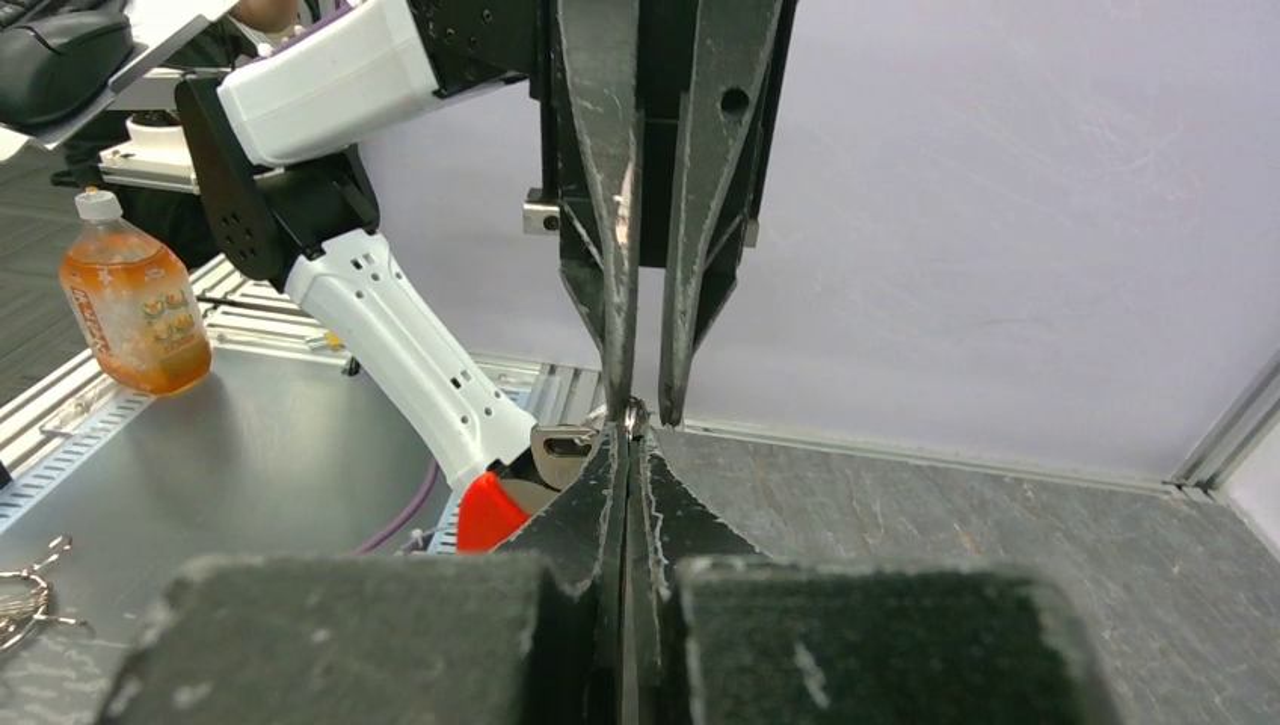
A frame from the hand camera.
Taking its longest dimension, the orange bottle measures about 201 millimeters.
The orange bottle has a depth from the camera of 594 millimeters.
